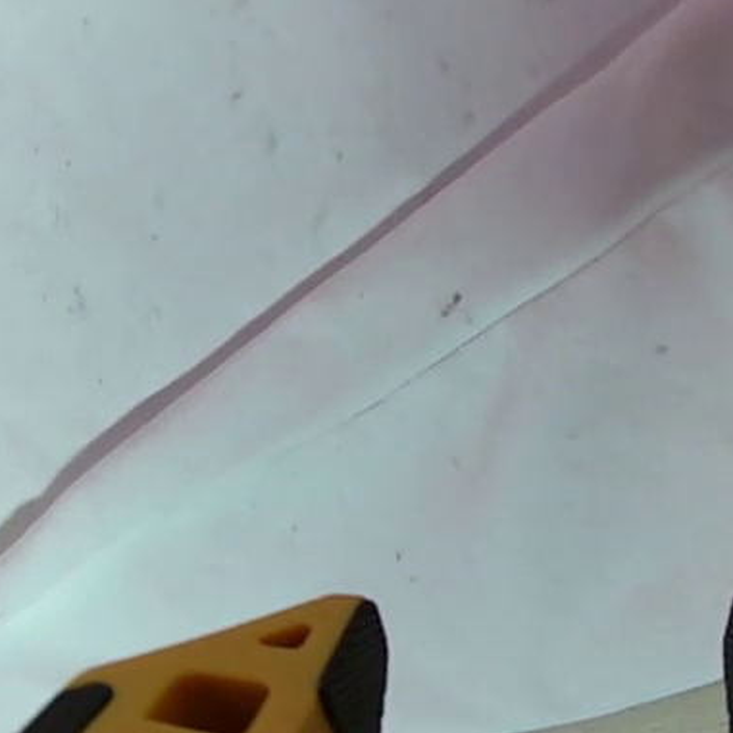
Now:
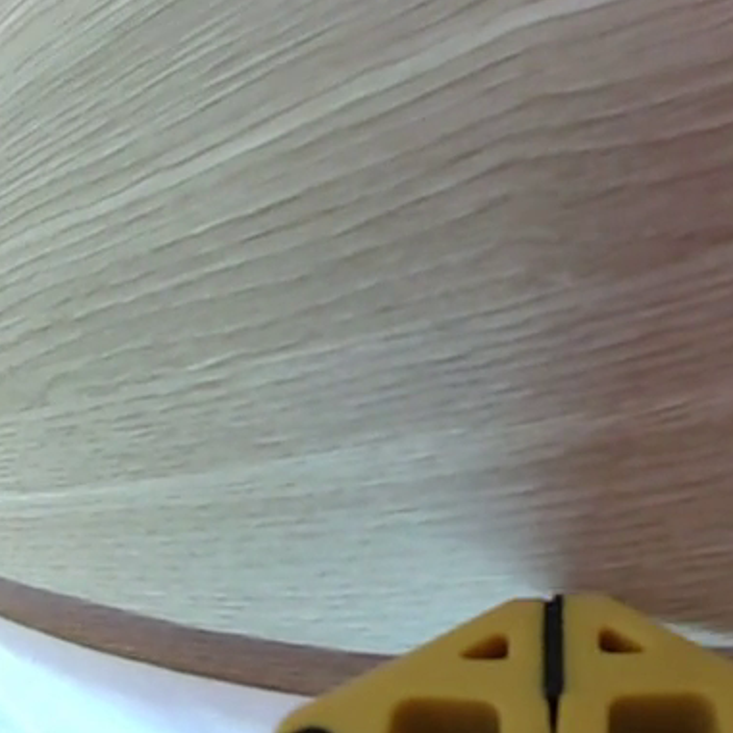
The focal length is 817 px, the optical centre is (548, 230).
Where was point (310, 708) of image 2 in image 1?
on the gripper
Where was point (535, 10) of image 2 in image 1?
out of view
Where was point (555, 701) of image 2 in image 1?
on the gripper
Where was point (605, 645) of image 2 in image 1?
on the gripper
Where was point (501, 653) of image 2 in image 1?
on the gripper
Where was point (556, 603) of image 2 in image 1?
on the gripper
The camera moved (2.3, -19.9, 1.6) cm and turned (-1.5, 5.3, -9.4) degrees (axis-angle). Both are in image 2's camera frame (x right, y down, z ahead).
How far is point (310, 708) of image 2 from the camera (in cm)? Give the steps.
Same point in image 1: it moves with the camera, so can't triangulate
Depth ≈ 6.3 cm
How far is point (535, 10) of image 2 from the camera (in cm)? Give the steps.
Same point in image 1: out of view, so can't triangulate
Depth ≈ 8.9 cm
